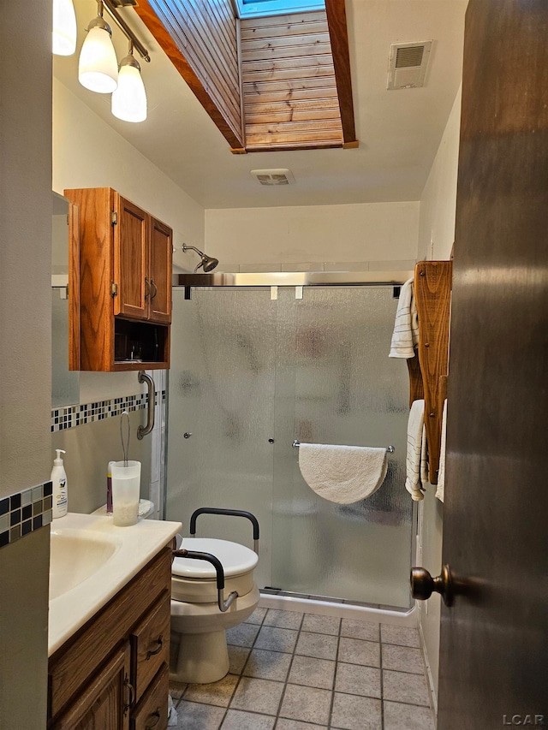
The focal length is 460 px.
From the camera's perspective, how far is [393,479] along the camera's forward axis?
249cm

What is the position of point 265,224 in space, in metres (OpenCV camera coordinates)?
(-0.06, -0.95, 3.12)

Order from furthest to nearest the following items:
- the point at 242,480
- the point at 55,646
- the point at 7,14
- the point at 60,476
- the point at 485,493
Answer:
the point at 242,480, the point at 60,476, the point at 55,646, the point at 7,14, the point at 485,493

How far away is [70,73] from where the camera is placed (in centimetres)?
164

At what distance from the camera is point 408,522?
2.48 meters

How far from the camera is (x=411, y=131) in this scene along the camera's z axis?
6.57ft

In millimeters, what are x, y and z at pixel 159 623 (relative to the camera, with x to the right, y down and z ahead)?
(-357, 808, 1443)

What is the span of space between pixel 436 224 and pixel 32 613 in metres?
2.07

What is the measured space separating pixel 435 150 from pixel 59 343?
6.11 ft

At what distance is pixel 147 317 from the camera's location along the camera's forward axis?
191 cm

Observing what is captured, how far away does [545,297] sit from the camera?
37 cm

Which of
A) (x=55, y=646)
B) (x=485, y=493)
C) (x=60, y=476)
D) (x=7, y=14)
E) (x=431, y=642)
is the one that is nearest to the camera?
(x=485, y=493)

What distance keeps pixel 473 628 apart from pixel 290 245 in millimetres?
2750

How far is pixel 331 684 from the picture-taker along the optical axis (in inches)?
77.7

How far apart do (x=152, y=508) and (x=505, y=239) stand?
6.48 feet

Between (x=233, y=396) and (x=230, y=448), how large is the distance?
0.31m

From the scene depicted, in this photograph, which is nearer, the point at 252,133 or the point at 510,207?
the point at 510,207

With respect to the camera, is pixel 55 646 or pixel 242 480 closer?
pixel 55 646

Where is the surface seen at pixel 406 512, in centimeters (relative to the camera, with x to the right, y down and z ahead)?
(71, 79, 248)

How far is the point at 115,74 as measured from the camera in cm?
133

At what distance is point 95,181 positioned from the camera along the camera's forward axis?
75.9 inches

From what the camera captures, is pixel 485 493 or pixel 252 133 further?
pixel 252 133

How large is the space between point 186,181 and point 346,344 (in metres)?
1.32
